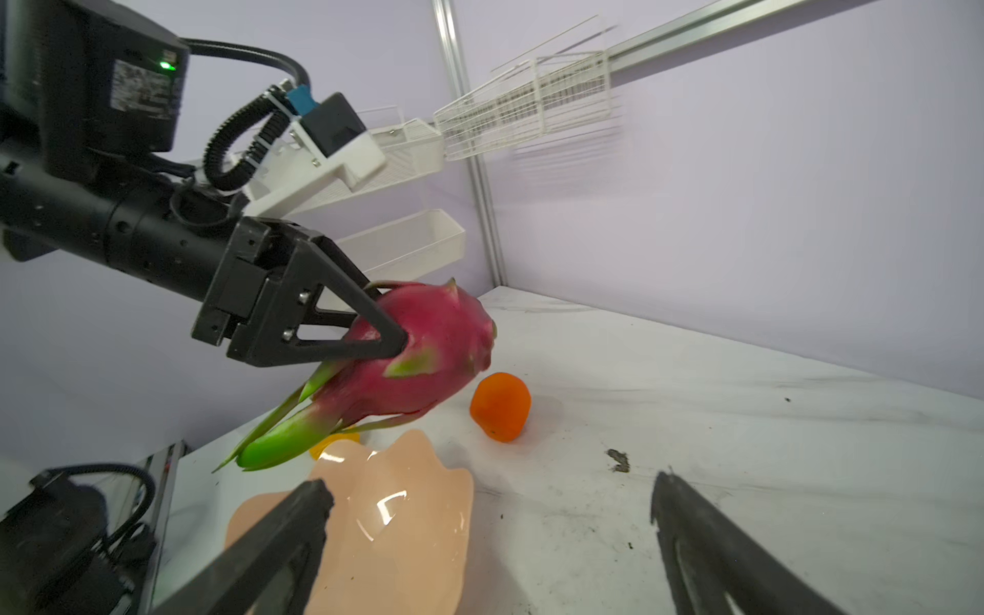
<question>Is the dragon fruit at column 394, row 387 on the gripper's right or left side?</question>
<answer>Left.</answer>
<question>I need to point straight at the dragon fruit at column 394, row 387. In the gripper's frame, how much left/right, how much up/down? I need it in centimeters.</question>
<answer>It's 5.4 cm to the left and 5.7 cm down in the gripper's frame.</answer>
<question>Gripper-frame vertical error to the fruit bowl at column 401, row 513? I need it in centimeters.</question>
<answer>The TCP, moving up or down in the end effector's frame to center on the fruit bowl at column 401, row 513, needs to go 25.7 cm down.</answer>
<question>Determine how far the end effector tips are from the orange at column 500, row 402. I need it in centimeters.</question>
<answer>About 32.3 cm from the orange at column 500, row 402.</answer>
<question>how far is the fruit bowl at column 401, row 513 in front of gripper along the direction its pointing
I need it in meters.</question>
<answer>Around 0.161 m to go.</answer>
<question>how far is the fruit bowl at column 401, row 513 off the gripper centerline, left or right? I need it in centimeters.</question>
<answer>Just about 8.3 cm to the left.</answer>
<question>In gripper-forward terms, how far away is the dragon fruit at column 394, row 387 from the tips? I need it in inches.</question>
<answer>4.2 in along the approach axis.</answer>
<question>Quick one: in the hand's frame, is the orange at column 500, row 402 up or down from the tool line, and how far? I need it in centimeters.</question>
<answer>For the arm to point straight at the orange at column 500, row 402, its up/down shift in the tool frame is 20.2 cm down.</answer>
